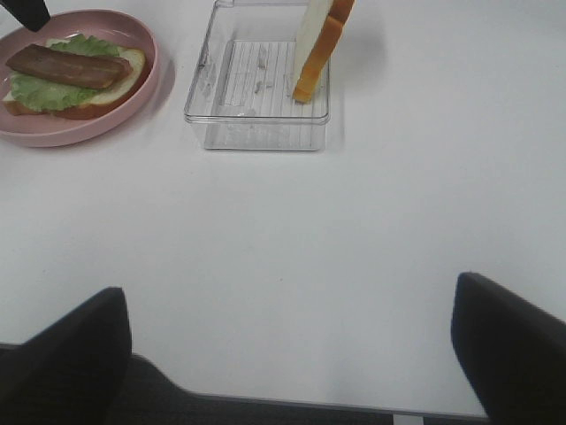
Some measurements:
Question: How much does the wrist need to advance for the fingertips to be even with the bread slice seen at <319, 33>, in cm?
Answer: 31.3 centimeters

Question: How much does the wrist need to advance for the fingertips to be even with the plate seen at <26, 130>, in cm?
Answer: 34.8 centimeters

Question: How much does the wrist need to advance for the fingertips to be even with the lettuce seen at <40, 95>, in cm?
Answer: 35.5 centimeters

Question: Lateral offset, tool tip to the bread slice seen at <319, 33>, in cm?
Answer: 3.9 centimeters right

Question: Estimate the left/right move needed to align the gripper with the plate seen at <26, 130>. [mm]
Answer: 250 millimeters left

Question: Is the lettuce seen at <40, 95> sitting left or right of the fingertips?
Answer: Left

